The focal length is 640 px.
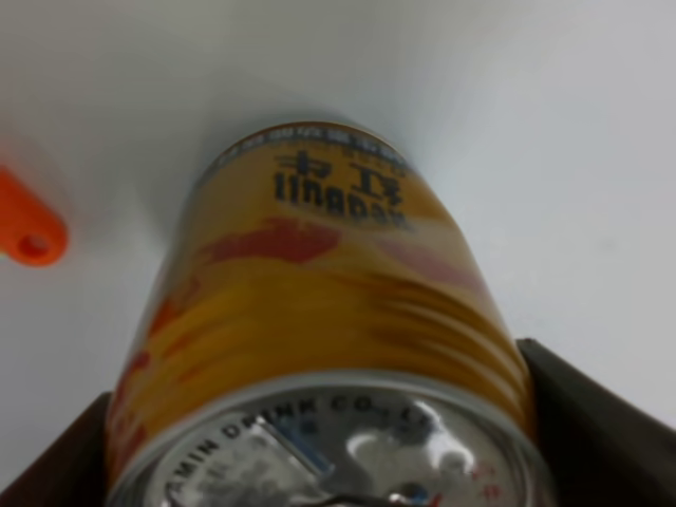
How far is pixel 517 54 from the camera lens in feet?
0.461

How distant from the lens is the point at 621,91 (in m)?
0.142

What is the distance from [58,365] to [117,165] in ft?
0.172

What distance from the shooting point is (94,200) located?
142 millimetres

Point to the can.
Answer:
(317,285)

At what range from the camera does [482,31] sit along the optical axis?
5.46 inches

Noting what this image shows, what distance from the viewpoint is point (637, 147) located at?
0.478 feet

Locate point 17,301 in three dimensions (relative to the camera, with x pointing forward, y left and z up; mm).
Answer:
(149, 74, -11)

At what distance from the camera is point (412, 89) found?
141mm

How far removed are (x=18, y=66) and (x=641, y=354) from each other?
0.160m

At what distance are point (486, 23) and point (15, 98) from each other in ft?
0.328

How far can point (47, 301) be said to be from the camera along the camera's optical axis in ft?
0.491

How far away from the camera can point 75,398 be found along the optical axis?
0.159m

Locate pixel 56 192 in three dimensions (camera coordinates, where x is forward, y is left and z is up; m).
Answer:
(0.142, 0.062, 0.013)
